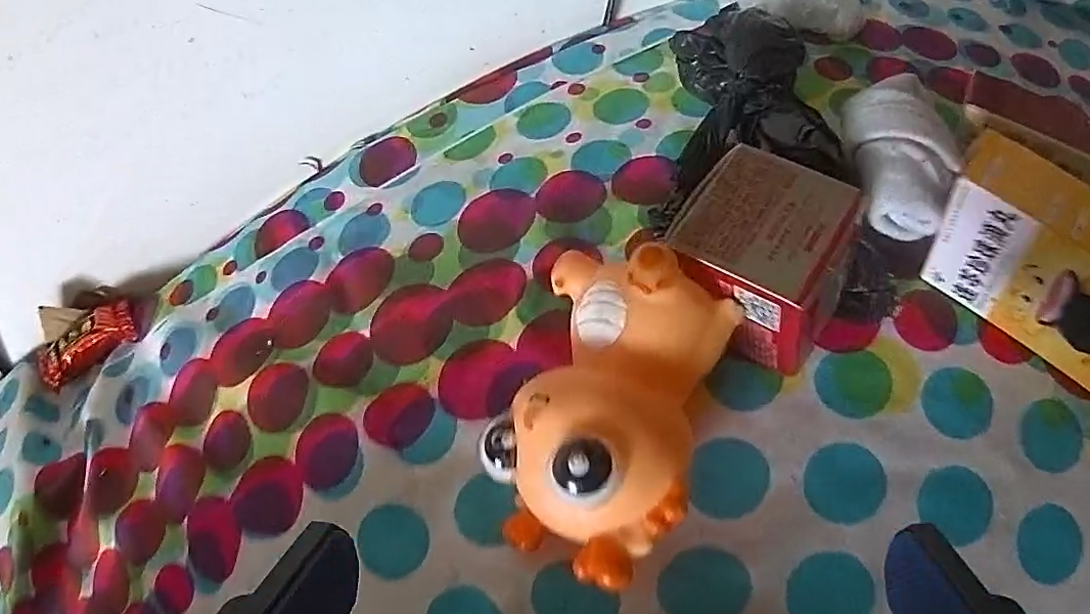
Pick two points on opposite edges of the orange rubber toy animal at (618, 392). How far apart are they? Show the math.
Real size ≈ 7.4 cm
Edges: (558, 535), (675, 258)
Size in the image = √((675 − 558)² + (535 − 258)²) = 301 px
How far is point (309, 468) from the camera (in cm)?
19.6
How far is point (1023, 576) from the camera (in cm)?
14.7
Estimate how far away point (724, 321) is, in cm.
16.2
